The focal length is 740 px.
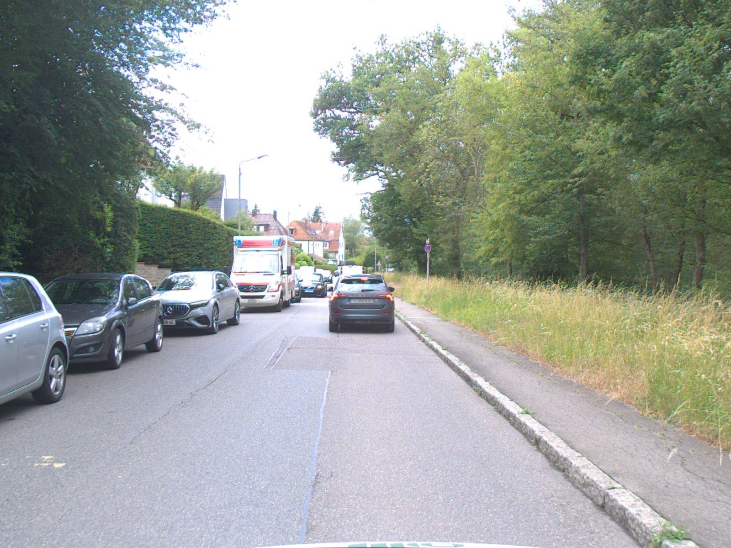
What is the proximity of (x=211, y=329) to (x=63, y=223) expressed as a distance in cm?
532

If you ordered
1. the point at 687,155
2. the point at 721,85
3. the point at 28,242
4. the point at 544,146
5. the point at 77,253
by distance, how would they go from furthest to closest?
the point at 544,146 → the point at 77,253 → the point at 28,242 → the point at 687,155 → the point at 721,85

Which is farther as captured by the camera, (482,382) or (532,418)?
(482,382)

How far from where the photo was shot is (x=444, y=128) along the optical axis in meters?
37.6

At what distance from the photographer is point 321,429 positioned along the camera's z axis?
24.0 feet

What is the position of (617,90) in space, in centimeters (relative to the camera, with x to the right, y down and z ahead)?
(424, -296, 1240)

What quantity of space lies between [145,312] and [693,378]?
899 centimetres

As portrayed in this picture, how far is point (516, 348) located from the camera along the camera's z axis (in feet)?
45.3

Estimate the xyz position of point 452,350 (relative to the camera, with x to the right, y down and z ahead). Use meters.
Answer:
(1.66, 1.38, 13.98)

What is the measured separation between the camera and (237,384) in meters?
9.99

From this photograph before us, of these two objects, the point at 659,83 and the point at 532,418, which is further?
the point at 659,83

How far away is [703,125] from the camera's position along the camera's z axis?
12627 mm

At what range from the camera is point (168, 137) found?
56.5 feet

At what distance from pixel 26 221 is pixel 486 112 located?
19.3 m

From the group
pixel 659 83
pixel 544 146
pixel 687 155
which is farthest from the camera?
pixel 544 146

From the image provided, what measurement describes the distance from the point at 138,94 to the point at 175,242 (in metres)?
24.7

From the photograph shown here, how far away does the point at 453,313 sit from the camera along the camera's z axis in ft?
74.7

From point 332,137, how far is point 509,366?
46535 mm

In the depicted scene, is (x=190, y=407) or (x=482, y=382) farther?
(x=482, y=382)

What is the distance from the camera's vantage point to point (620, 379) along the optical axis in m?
9.28

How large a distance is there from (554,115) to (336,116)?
116 ft

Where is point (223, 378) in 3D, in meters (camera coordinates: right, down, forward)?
(-2.02, 1.41, 10.47)

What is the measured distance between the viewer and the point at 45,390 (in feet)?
26.9
